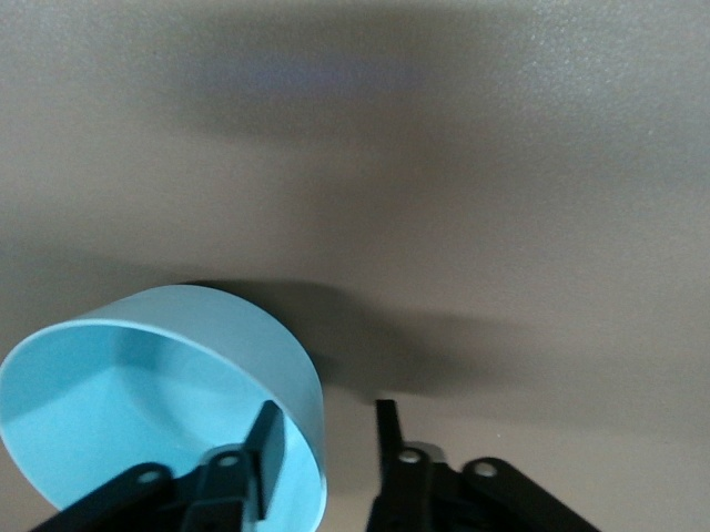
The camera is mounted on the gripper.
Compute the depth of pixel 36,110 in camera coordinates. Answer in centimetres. 15.2 centimetres
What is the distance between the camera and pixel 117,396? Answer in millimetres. 197 millimetres
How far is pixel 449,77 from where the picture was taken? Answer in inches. 5.0 inches
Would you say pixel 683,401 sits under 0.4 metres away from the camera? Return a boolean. True
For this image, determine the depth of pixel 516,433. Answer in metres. 0.181 metres
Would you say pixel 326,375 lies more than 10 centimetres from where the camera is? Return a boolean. True
